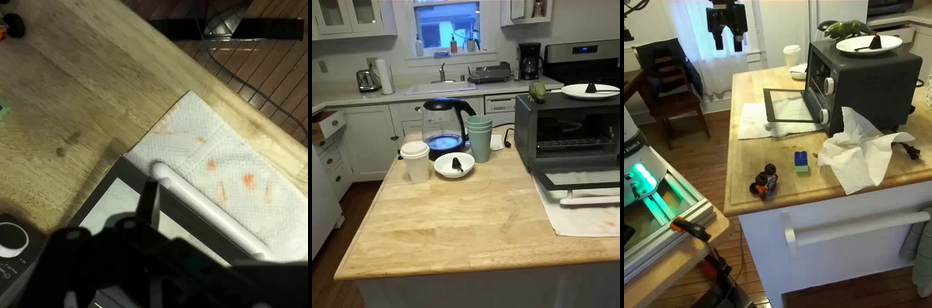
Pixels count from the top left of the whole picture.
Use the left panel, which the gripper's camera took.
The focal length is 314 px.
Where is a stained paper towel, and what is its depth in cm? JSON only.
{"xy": [234, 171], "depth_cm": 41.6}
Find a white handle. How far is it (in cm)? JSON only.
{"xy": [209, 209], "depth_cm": 39.6}
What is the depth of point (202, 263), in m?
0.088
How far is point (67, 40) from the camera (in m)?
0.399
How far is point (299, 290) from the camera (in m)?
0.086
